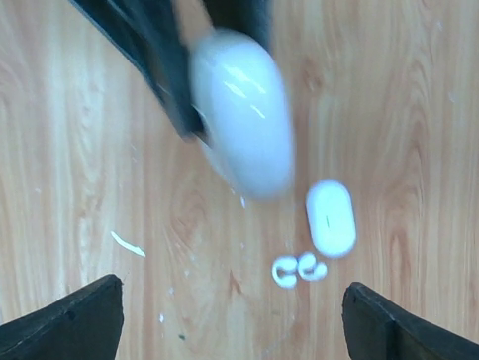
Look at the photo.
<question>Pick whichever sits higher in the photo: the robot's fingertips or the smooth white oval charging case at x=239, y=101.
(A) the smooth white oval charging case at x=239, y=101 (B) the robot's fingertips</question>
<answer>A</answer>
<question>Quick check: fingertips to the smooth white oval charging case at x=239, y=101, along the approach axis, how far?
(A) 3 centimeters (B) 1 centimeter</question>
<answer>A</answer>
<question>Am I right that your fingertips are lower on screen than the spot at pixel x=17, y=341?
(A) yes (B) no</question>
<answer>B</answer>
